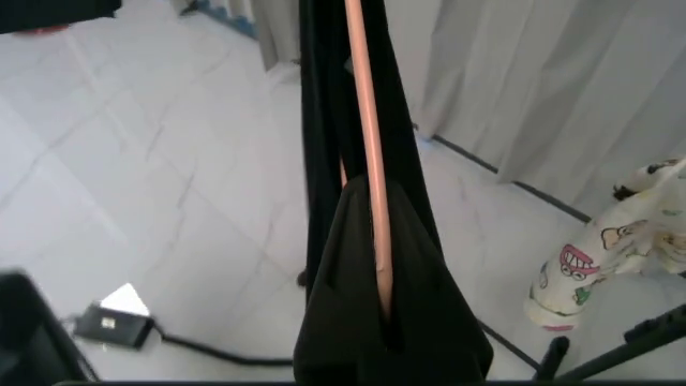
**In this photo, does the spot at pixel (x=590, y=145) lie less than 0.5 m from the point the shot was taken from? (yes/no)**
no

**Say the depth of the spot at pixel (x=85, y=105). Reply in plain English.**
Seen from the camera, the spot at pixel (x=85, y=105) lies at a depth of 1.819 m.

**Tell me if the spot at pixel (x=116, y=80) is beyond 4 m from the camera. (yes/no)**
no

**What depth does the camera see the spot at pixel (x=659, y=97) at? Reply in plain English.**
The z-distance from the camera to the spot at pixel (x=659, y=97) is 0.993 m.

